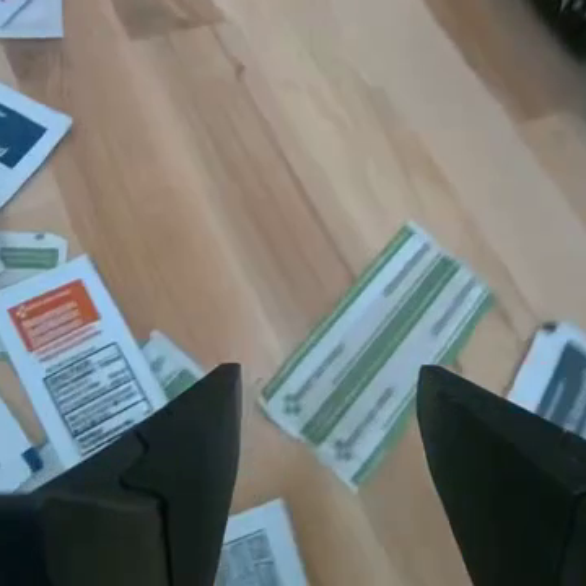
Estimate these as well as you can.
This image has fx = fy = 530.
### After spinning the image a full circle, would the thin white packet at (4, 131) lie left or right of centre?
left

### Of the thin white packet at (4, 131) or the green-and-white packet at (339, 393), which would a right-moving sweep hit last?
the green-and-white packet

